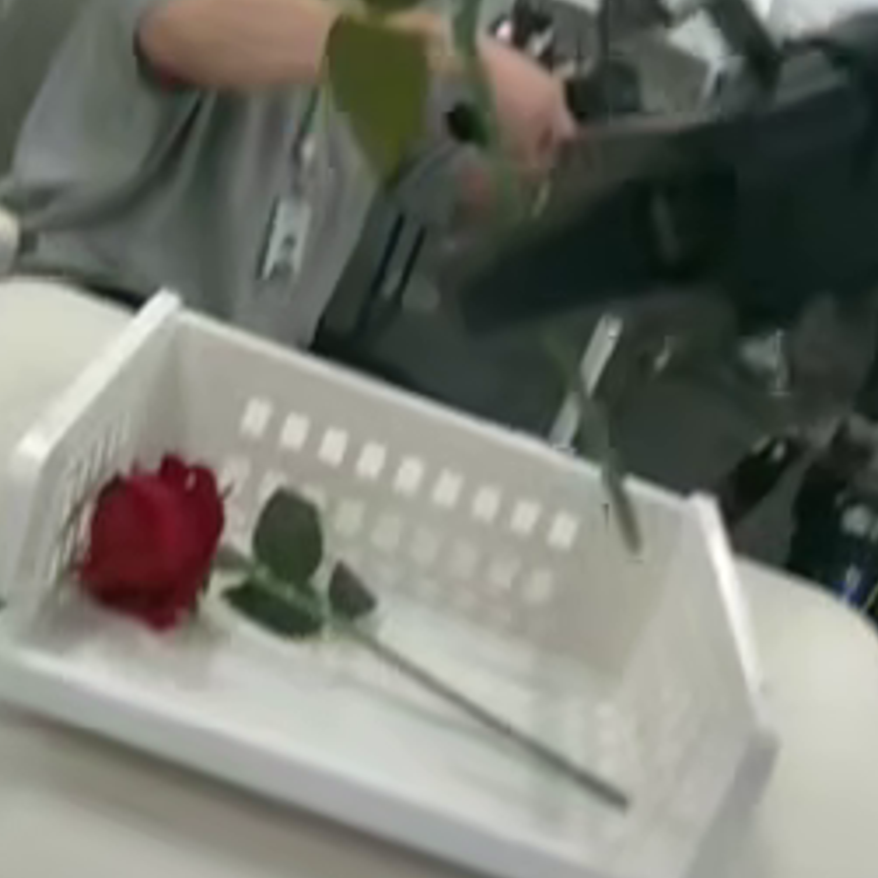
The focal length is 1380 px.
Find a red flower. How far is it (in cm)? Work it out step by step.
Pixel: (159, 547)
Edge pixels: (122, 609), (185, 461)
Size in the image = √((185 − 122)² + (609 − 461)²) = 161 px
Real size ≈ 8.2 cm
Depth = focal length × real size / size in the image = 1380 × 8.2 / 161 = 70.3 cm
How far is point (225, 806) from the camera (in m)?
0.616
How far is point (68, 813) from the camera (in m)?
0.578
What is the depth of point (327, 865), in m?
0.604
